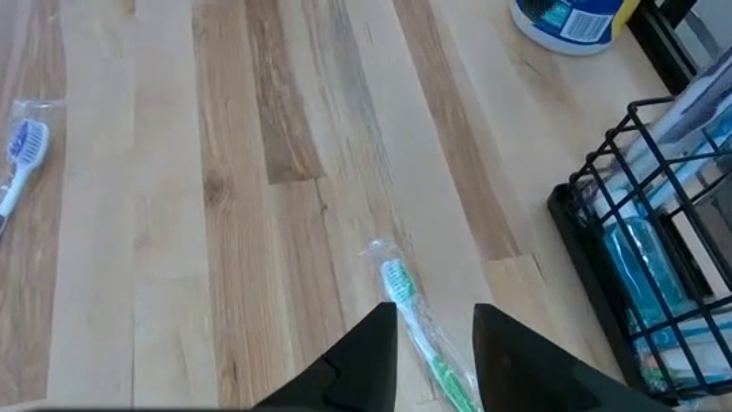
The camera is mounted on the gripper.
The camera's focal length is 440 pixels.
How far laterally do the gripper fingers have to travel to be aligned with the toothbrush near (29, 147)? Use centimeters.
The lateral move that lines the hand up with the toothbrush near (29, 147) is 24.5 centimeters left.
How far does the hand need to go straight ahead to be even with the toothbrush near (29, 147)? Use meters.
The approach depth from the fingertips to the toothbrush near (29, 147) is about 0.185 meters.
